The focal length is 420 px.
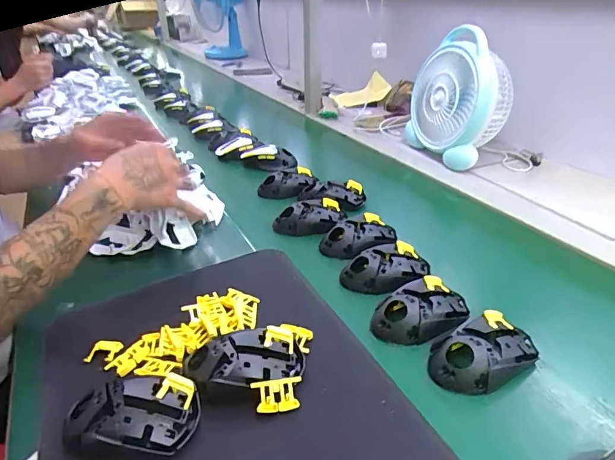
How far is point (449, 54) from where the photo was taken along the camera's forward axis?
85.9cm

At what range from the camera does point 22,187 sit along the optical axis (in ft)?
2.521

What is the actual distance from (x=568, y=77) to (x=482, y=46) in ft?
3.499

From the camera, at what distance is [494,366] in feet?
1.303

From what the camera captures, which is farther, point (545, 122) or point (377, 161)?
point (545, 122)

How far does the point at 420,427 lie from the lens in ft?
1.167

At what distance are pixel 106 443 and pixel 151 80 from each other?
124.9 centimetres

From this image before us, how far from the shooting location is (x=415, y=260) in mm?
560

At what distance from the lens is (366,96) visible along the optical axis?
1.504 metres

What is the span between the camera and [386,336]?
457 mm

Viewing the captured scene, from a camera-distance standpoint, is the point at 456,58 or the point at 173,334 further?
the point at 456,58

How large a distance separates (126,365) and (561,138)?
1.804 meters

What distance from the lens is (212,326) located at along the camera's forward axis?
46.3cm

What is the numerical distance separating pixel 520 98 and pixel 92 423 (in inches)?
67.60

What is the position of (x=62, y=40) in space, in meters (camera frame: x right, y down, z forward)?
(-1.170, -0.906, 2.024)

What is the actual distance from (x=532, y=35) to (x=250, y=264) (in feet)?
4.737

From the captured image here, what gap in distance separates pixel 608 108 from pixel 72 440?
2.006 meters

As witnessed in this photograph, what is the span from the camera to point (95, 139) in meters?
0.616

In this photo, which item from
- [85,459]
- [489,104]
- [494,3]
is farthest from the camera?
[494,3]

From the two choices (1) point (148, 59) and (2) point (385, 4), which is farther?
(1) point (148, 59)

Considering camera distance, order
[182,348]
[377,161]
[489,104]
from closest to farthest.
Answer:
[182,348], [489,104], [377,161]

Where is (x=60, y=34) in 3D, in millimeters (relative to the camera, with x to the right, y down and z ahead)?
(-1180, -934, 2022)

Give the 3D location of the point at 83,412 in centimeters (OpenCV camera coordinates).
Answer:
(-18.9, 15.4, 35.8)
